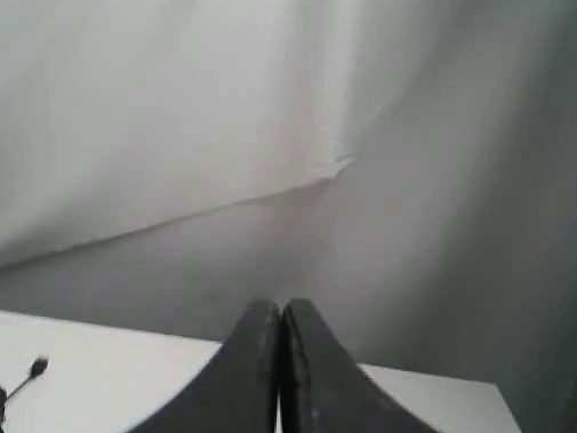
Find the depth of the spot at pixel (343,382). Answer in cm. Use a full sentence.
The distance from the camera to the spot at pixel (343,382) is 8.1 centimeters.
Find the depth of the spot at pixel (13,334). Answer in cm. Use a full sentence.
The distance from the camera to the spot at pixel (13,334) is 74.4 centimeters.
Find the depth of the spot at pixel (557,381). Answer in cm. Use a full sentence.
The distance from the camera to the spot at pixel (557,381) is 94.0 centimeters.
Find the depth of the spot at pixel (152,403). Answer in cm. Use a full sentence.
The distance from the camera to the spot at pixel (152,403) is 64.6 centimeters.
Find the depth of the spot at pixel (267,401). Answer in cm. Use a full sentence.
The distance from the camera to the spot at pixel (267,401) is 7.6 centimeters.
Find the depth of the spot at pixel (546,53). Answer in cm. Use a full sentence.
The distance from the camera to the spot at pixel (546,53) is 82.0 centimeters.
